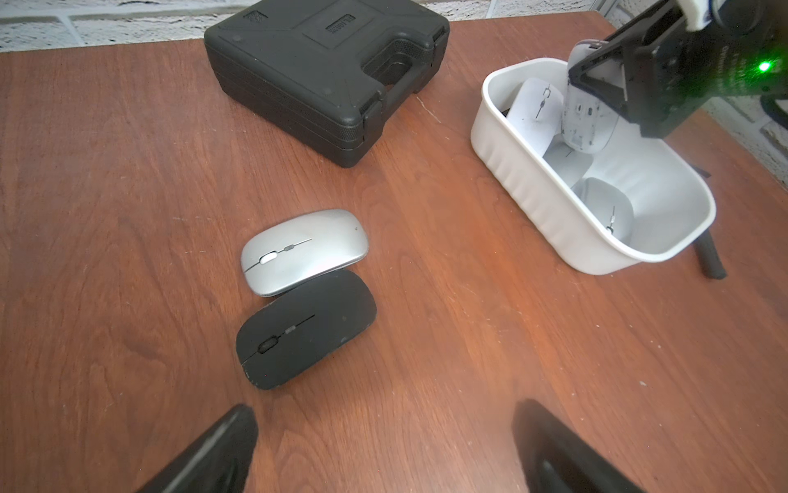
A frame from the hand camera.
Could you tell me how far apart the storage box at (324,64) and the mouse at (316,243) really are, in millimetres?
175 mm

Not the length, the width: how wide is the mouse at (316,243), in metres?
0.06 m

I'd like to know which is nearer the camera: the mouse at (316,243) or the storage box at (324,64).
the mouse

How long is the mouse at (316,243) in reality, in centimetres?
11 cm

